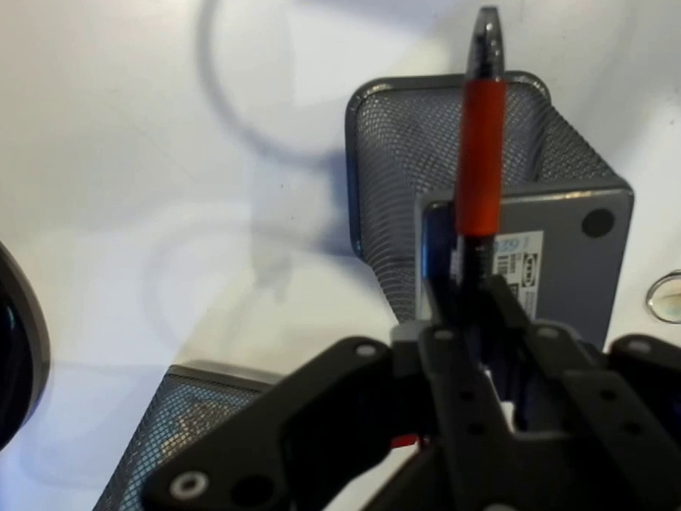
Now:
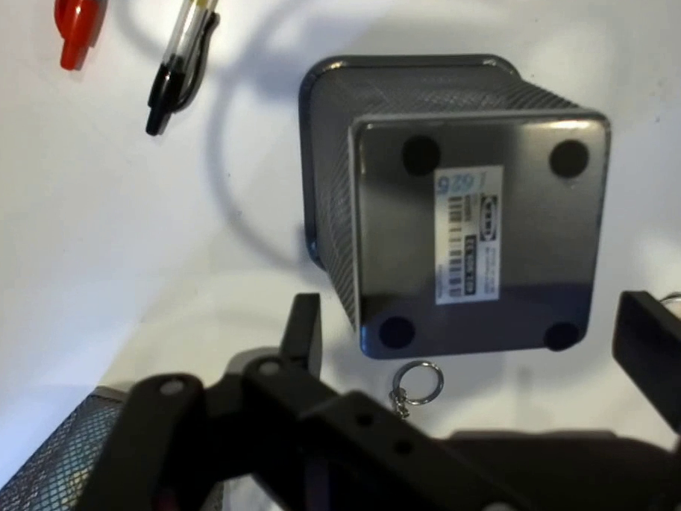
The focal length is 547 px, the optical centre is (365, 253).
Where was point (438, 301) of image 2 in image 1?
hidden
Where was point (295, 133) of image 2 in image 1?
[341, 147]
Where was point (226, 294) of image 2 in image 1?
[279, 285]
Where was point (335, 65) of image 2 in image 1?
[378, 87]
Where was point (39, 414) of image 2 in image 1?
[121, 387]
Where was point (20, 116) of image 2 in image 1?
[93, 141]
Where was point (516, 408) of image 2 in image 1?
hidden
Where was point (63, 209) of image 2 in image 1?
[135, 220]
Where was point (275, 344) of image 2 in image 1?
[322, 324]
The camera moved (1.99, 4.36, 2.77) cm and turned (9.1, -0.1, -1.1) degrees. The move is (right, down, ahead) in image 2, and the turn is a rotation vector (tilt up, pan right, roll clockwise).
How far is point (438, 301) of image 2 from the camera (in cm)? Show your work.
Same point in image 1: hidden, so can't triangulate
Estimated depth ≈ 15.1 cm
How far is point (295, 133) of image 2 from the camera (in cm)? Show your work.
Same point in image 1: (341, 147)
Lens distortion: small
Without the rotation = (341, 147) rotated by (-9.1, 0.1, 1.1) degrees = (344, 235)
Shift in y = 235 - 133 = 102 px
Pixels from centre = 235 - 253 = -18 px
Depth = (focal length × move down - pixels from centre × move ahead) / shift = (547 × 4.36 - (-18) × 2.77) / 102 = (2384.92 - (-49.86)) / 102 = 2434.78 / 102 = 23.9 cm
